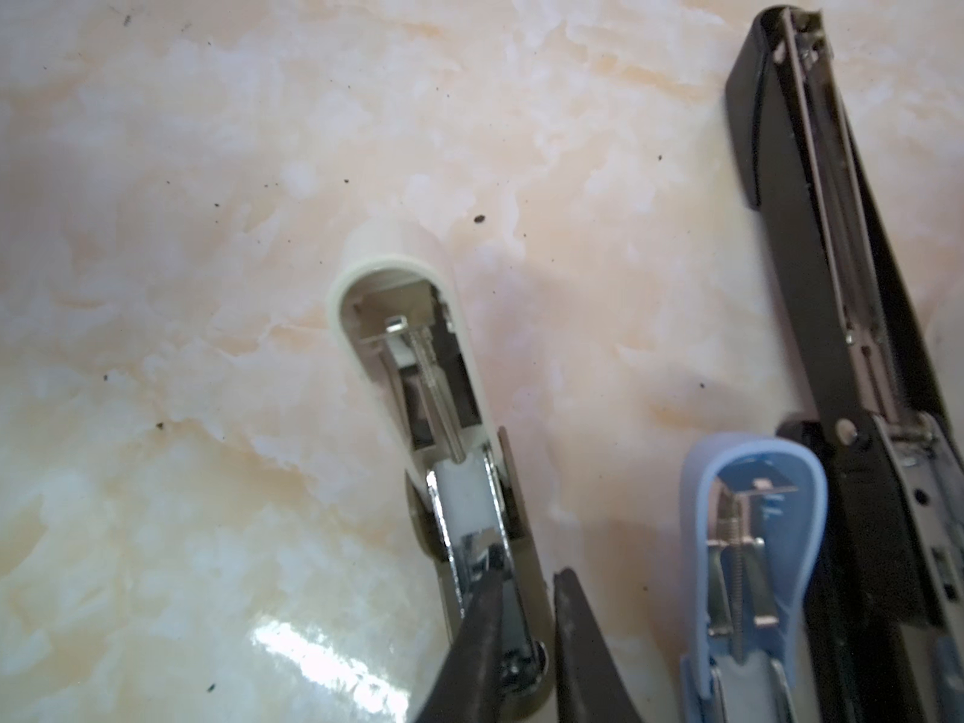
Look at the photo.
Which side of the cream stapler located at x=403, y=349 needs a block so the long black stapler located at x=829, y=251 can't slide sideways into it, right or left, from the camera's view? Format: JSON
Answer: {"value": "right"}
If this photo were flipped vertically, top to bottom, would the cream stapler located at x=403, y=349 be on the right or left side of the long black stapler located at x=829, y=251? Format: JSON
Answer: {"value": "left"}
